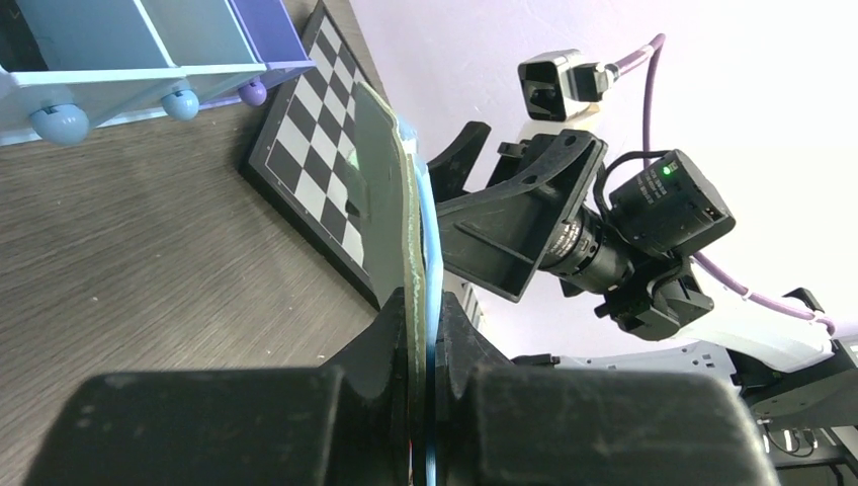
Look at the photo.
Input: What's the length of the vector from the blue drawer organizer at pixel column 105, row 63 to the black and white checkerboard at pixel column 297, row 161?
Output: 17.6 cm.
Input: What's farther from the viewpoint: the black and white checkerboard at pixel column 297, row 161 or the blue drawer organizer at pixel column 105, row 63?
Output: The black and white checkerboard.
